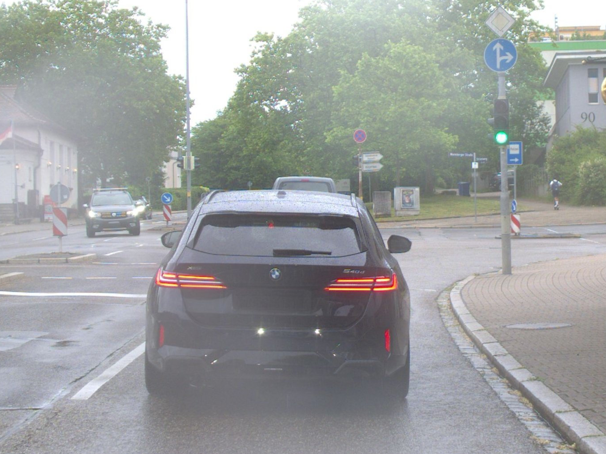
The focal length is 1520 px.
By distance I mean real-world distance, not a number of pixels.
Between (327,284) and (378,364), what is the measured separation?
0.62 meters

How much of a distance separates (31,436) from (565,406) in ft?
11.8

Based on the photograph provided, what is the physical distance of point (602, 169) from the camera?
245 ft

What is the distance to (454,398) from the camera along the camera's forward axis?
9893mm

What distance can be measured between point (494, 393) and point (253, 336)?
2.68m

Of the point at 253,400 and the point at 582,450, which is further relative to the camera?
the point at 253,400

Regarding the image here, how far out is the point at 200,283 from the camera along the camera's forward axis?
9.99 meters

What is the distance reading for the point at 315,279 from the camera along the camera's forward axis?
9.92 meters

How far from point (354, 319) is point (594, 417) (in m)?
1.70

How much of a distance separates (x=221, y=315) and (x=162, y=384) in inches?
23.8

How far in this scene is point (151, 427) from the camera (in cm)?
989

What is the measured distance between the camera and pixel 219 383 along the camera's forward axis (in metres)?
9.97

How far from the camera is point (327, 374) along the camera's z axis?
32.5 ft

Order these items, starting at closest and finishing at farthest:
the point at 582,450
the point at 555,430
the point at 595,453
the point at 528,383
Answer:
the point at 595,453, the point at 582,450, the point at 555,430, the point at 528,383

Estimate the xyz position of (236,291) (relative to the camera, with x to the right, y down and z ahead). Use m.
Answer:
(-0.44, 0.42, 9.98)

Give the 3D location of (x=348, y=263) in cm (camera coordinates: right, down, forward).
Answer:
(30, 23, 994)

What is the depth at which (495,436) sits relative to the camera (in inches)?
385

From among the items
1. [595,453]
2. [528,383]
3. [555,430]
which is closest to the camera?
[595,453]

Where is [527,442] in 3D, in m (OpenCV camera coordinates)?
(1.40, 1.34, 9.51)

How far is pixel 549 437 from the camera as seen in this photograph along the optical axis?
968cm

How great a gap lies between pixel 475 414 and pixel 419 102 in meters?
67.0

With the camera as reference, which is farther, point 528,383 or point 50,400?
point 528,383

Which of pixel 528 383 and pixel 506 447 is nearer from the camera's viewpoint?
pixel 506 447
